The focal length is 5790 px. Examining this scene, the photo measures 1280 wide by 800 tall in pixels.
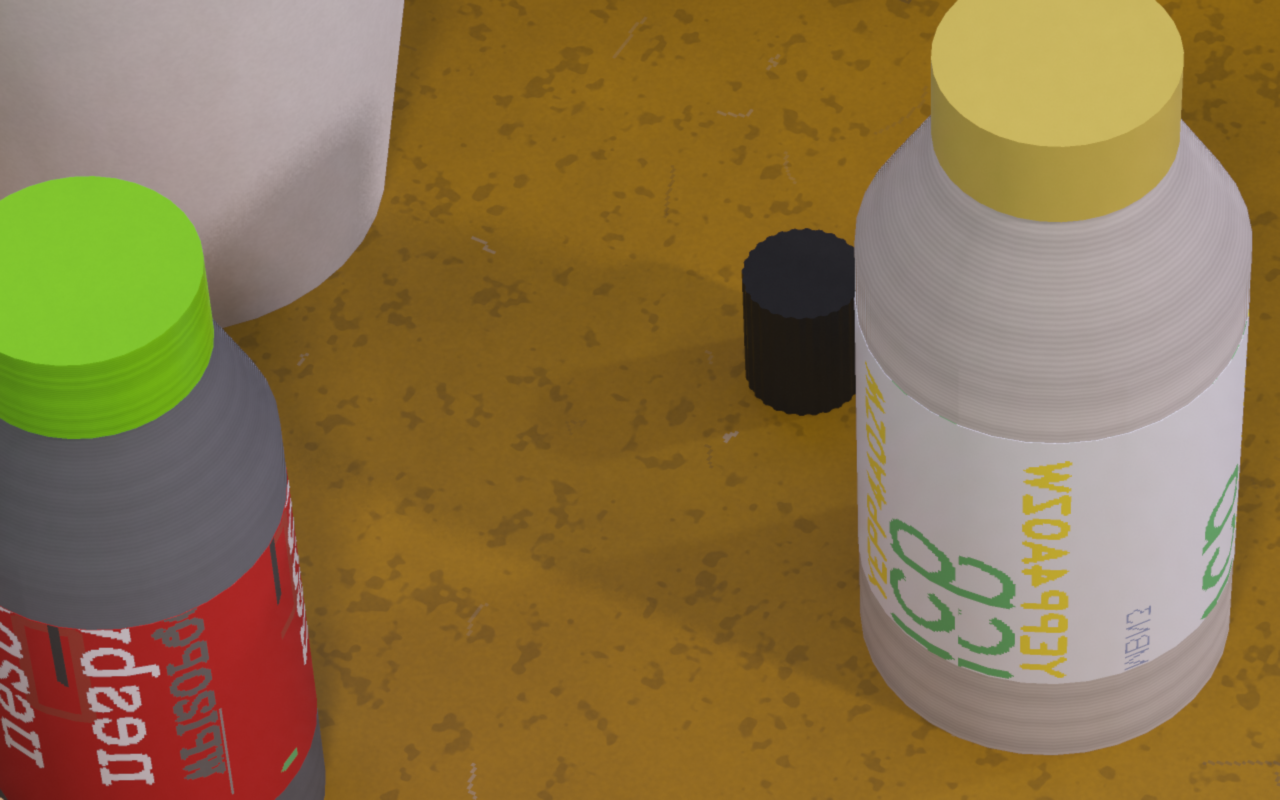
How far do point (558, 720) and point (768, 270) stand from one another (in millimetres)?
70

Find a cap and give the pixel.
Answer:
(800, 321)

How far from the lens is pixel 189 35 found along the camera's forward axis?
0.749 meters

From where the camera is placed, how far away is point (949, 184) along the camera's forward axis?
696 millimetres

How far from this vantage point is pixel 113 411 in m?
0.675

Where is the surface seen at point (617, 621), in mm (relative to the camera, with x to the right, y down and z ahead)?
(-3, 29, 769)

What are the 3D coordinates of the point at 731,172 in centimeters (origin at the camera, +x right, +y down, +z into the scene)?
(1.3, -3.2, 82.2)

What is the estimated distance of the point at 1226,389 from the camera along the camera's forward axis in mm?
715

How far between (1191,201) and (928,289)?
0.110 ft

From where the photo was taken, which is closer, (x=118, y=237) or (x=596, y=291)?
(x=118, y=237)

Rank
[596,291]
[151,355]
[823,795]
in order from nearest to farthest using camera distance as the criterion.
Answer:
1. [151,355]
2. [823,795]
3. [596,291]

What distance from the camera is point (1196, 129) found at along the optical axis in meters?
0.824

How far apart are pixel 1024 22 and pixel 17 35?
13.9 centimetres

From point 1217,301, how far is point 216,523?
0.407 ft

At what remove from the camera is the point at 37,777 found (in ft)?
2.369

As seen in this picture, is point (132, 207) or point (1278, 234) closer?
point (132, 207)

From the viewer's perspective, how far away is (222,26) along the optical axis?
29.52 inches

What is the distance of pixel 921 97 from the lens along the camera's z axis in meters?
0.830
